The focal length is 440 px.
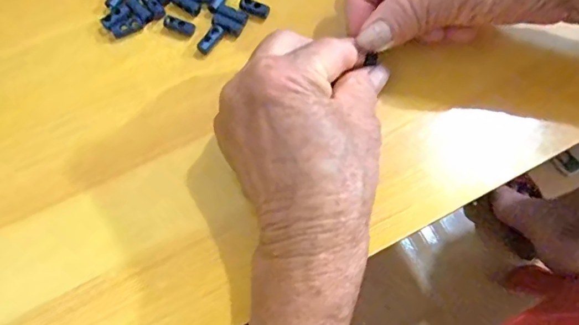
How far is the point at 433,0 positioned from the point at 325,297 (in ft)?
0.496

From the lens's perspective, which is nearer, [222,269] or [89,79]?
[222,269]

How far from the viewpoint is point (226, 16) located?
26.9cm

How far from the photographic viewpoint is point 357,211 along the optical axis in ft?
0.594

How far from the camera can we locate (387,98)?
0.840ft

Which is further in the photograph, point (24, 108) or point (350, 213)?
point (24, 108)

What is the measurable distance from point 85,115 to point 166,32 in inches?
2.71

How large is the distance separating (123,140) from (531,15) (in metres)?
0.217

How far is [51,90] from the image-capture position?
0.256 meters

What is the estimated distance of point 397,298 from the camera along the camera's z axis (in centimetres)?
69.7

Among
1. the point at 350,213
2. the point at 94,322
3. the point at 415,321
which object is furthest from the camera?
the point at 415,321

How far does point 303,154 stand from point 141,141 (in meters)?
0.109

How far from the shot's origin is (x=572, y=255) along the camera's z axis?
55.3 centimetres

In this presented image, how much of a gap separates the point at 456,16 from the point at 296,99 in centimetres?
9.6

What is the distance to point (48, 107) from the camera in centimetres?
25.2

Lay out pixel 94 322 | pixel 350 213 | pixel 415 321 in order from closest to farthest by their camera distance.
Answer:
pixel 350 213 → pixel 94 322 → pixel 415 321

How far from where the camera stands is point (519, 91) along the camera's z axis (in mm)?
259

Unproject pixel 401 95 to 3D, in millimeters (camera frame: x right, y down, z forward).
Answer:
(65, -39, 258)

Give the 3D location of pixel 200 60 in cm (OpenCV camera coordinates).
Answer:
(-5.3, -6.1, 26.3)

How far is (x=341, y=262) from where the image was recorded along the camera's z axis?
0.179 metres

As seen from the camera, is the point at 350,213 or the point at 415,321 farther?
the point at 415,321

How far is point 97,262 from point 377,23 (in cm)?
18.9

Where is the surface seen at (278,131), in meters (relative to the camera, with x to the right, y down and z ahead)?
(-0.005, -0.013, 0.186)
